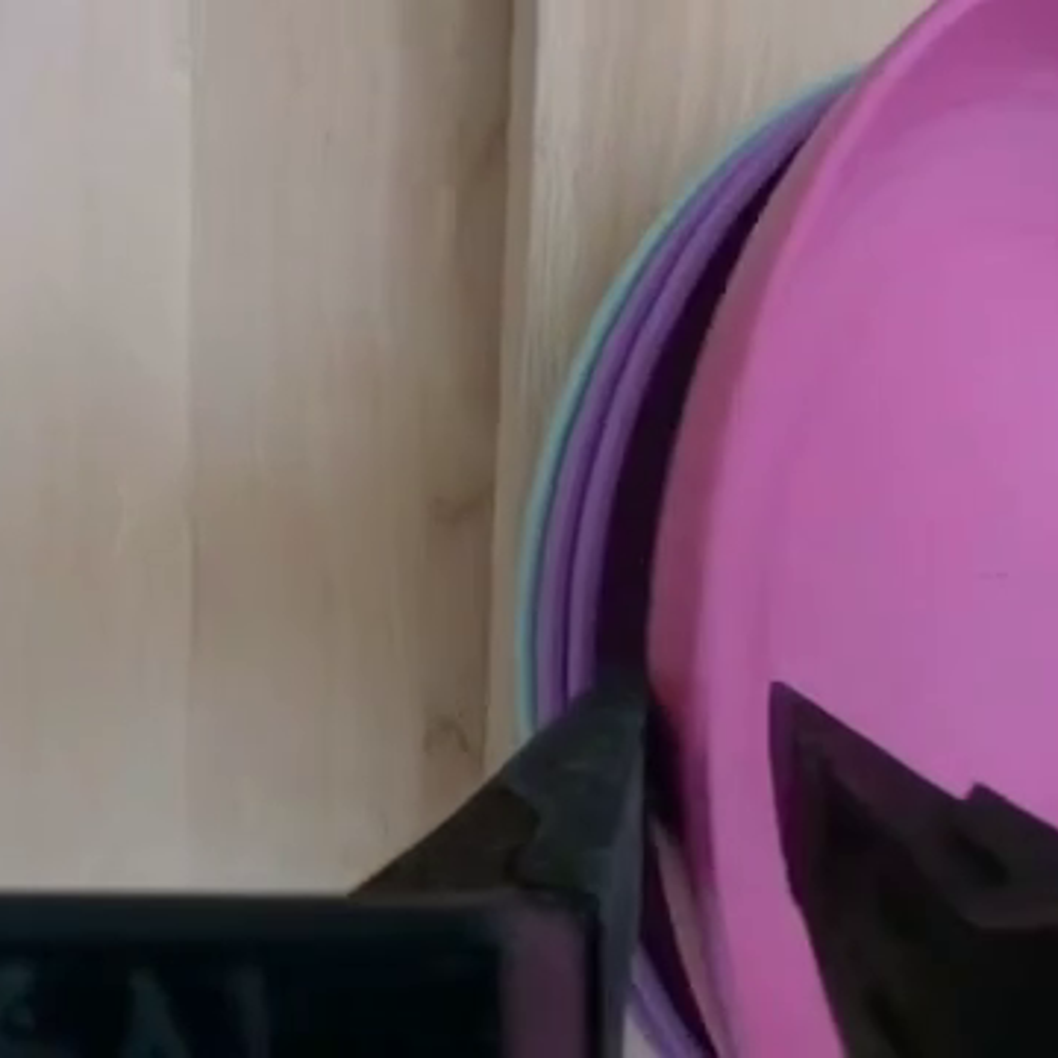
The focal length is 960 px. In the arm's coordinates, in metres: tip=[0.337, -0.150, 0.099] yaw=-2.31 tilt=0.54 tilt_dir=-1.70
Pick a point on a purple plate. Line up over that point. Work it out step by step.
Purple plate: pixel (595, 559)
Spot straight below the gripper: (692, 697)
Gap right in the picture ≈ -0.007 m
Gap up in the picture ≈ 0.015 m
Picture right, in the arm's axes = (cos(yaw), sin(yaw)) = (cos(-2.31), sin(-2.31)) = (-0.674, -0.739)
Picture up, in the arm's axes = (-sin(yaw), cos(yaw)) = (0.739, -0.674)
Move = gap right * picture right + gap up * picture up = -0.007 * (-0.674, -0.739) + 0.015 * (0.739, -0.674) = (0.016, -0.005) m
Target = tip + move = (0.337, -0.150) + (0.016, -0.005) = (0.353, -0.155) m
Distance to move = sqrt(0.016^2 + (-0.005)^2) = 0.017 m
Lined up before the move (within 0.02 m)? 0.017 < 0.02, so yes
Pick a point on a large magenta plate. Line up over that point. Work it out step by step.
Large magenta plate: pixel (1038, 504)
Spot straight below the gripper: (692, 697)
Gap right in the picture ≈ 0.088 m
Gap up in the picture ≈ 0.021 m
Picture right, in the arm's axes = (cos(yaw), sin(yaw)) = (cos(-2.31), sin(-2.31)) = (-0.674, -0.739)
Picture up, in the arm's axes = (-sin(yaw), cos(yaw)) = (0.739, -0.674)
Move = gap right * picture right + gap up * picture up = 0.088 * (-0.674, -0.739) + 0.021 * (0.739, -0.674) = (-0.044, -0.079) m
Target = tip + move = (0.337, -0.150) + (-0.044, -0.079) = (0.293, -0.229) m
Distance to move = sqrt((-0.044)^2 + (-0.079)^2) = 0.090 m
Lined up before the move (within 0.02 m)? 0.090 >= 0.02, so no
